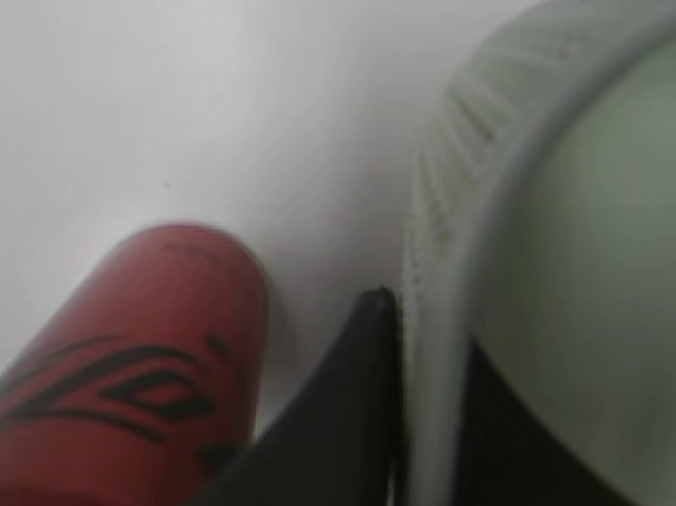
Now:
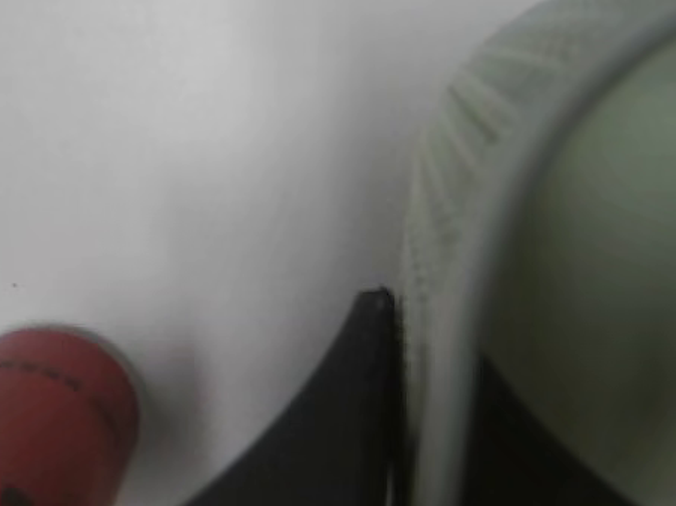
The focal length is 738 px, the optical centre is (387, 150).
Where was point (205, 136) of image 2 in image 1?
[345, 62]
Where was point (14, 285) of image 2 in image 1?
[160, 180]
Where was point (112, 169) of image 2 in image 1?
[259, 83]
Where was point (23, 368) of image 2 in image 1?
[179, 247]
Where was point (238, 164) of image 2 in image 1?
[370, 91]
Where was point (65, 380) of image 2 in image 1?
[216, 261]
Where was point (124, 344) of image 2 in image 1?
[251, 244]
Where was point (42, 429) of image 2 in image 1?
[209, 293]
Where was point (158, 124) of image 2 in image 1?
[305, 46]
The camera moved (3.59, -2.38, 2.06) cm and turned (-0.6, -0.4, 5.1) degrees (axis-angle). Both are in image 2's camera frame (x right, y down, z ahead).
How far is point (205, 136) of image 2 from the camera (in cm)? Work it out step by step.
Same point in image 1: (345, 62)
Lens distortion: small
With the camera's turn undone = (345, 62) rotated by (0.6, 0.4, -5.1) degrees = (342, 58)
Parallax in x = 342 - 205 = 137 px
Pixels from centre = 342 - 387 = -45 px
Depth = (focal length * move right - pixels from centre * move ahead) / parallax = (738 * 3.59 - (-45) * 2.06) / 137 = (2649.42 - (-92.7)) / 137 = 2742.12 / 137 = 20.0 cm
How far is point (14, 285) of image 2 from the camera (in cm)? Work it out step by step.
Same point in image 1: (160, 180)
Lens distortion: small
With the camera's turn undone = (160, 180) rotated by (0.6, 0.4, -5.1) degrees = (169, 192)
Parallax in x = 169 - 14 = 155 px
Pixels from centre = 169 - 387 = -218 px
Depth = (focal length * move right - pixels from centre * move ahead) / parallax = (738 * 3.59 - (-218) * 2.06) / 155 = (2649.42 - (-449.08)) / 155 = 3098.5 / 155 = 20.0 cm
